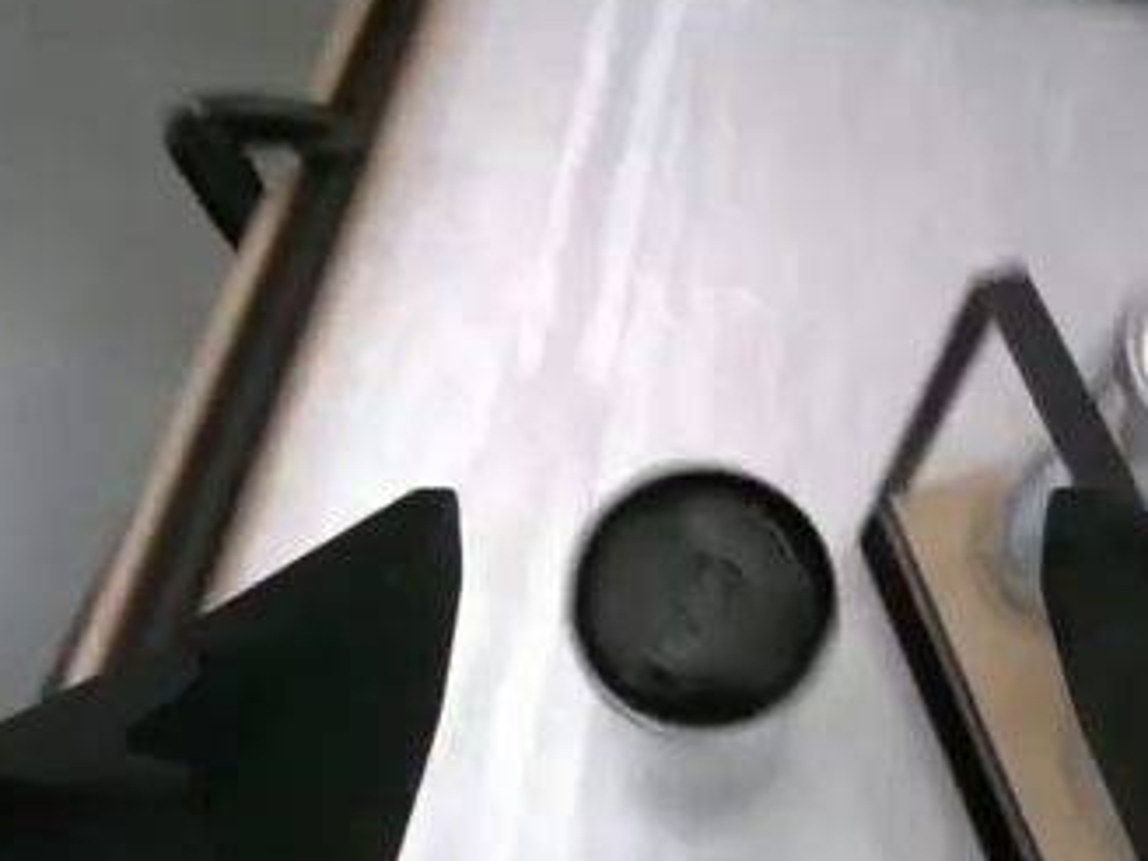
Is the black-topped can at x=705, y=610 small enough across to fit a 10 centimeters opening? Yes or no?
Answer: yes
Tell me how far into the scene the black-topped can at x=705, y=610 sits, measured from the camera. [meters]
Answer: 0.226 meters
